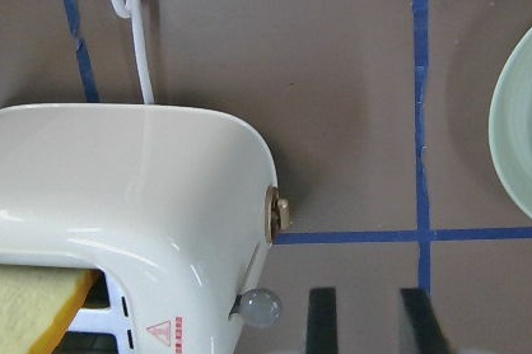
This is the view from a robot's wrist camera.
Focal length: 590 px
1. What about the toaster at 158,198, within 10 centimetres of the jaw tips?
Nope
